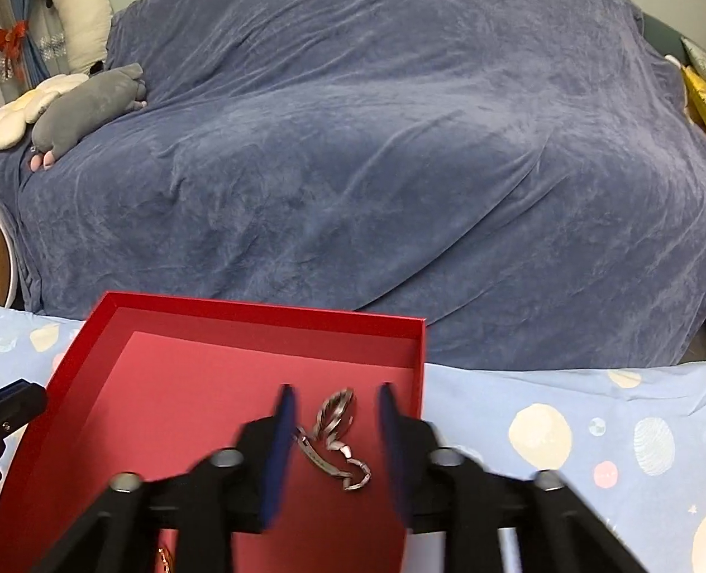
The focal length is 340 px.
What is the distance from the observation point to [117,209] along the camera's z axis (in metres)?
0.645

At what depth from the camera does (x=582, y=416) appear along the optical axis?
183 millimetres

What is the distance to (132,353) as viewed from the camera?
0.235 meters

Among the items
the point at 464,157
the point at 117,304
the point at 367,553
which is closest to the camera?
the point at 367,553

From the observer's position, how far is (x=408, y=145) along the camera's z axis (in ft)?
1.751

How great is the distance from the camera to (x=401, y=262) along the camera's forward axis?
0.617 m

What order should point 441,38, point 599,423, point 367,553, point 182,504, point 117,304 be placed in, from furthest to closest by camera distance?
point 441,38, point 117,304, point 599,423, point 367,553, point 182,504

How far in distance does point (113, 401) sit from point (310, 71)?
0.857 m

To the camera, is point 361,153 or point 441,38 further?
point 441,38

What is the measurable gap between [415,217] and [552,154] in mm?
289

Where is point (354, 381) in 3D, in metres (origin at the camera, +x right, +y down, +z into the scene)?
(0.002, 0.060, 0.212)

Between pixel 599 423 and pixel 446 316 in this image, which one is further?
pixel 446 316

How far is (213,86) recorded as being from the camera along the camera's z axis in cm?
82.4

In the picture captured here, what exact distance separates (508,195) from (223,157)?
0.517 meters

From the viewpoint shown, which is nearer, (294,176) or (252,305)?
(252,305)

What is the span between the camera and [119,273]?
29.72 inches

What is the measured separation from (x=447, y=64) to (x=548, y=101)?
26.8 centimetres

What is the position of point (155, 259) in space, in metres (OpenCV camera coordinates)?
(-0.469, -0.070, 0.722)

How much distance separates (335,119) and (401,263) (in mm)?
290

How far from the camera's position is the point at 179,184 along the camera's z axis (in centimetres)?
60.8

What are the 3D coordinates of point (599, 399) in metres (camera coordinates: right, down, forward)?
(0.178, 0.077, 0.190)

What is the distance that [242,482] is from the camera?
0.067 m
